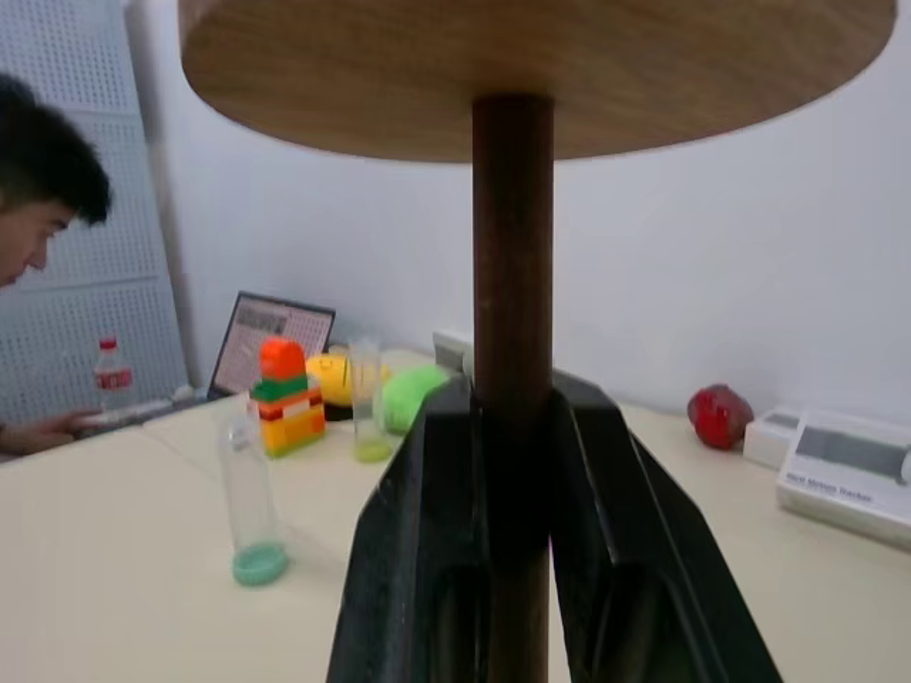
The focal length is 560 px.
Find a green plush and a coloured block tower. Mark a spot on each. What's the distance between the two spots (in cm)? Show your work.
Green plush: pixel (406, 390), depth ≈ 59.6 cm
Coloured block tower: pixel (289, 404), depth ≈ 56.6 cm
Gap in the image plane ≈ 11.6 cm
Depth gap = 59.6 - 56.6 = 3.0 cm
Straight-line distance = sqrt(gap in the image plane^2 + depth gap^2) = sqrt(11.6^2 + 3.0^2) = 12.0 cm
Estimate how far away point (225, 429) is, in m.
0.36
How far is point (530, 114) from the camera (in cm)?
8.2
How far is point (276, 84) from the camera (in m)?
0.08
